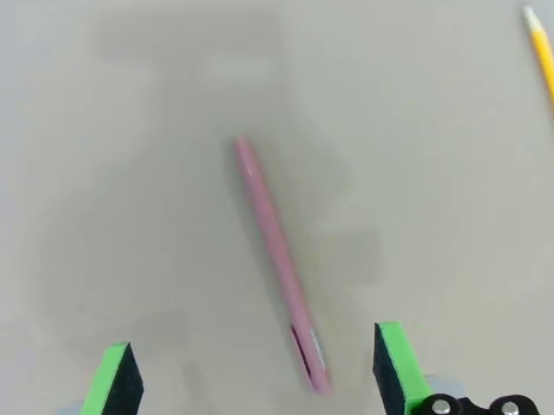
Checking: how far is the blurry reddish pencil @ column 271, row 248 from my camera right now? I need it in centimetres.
approximately 20.3 cm
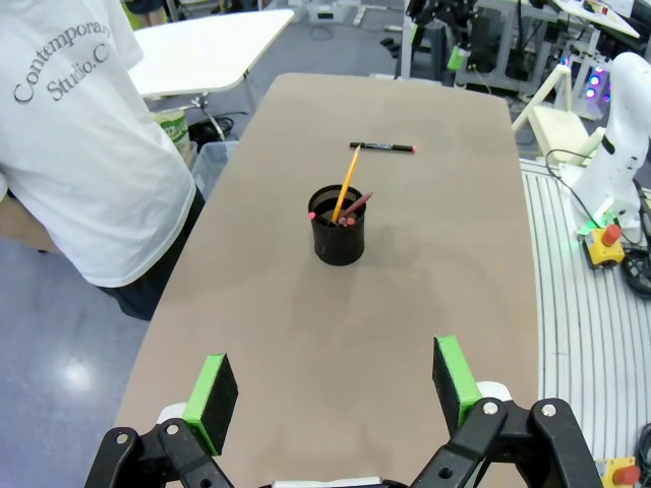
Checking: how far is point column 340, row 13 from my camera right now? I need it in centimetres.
approximately 318.7 cm
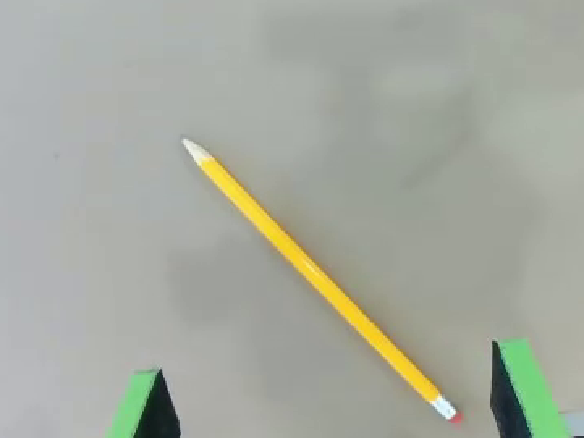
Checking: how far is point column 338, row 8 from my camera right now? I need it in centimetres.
approximately 24.7 cm
